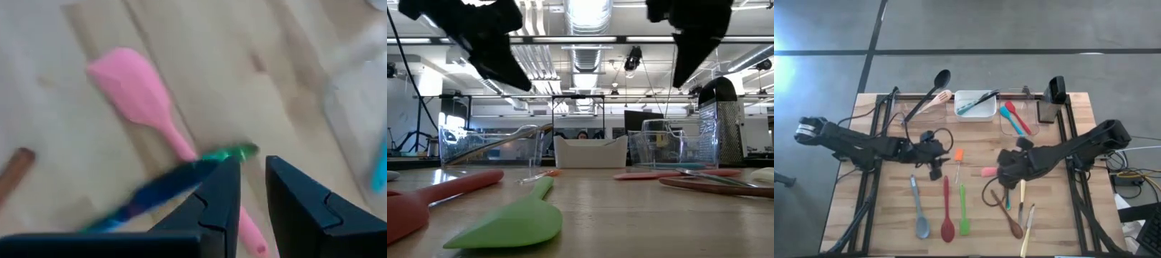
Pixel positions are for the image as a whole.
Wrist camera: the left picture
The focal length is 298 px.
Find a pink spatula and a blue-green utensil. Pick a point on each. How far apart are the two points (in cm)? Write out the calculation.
Pink spatula: pixel (136, 95), depth ≈ 22.8 cm
Blue-green utensil: pixel (164, 193), depth ≈ 22.3 cm
Difference across the image ≈ 7.7 cm
Depth difference = 22.8 - 22.3 = 0.5 cm
Total distance = √(difference across the image² + depth difference²) = √(7.7² + 0.5²) = 7.7 cm
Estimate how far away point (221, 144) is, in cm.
24.9
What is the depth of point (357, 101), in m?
0.29
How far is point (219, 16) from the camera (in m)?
0.26
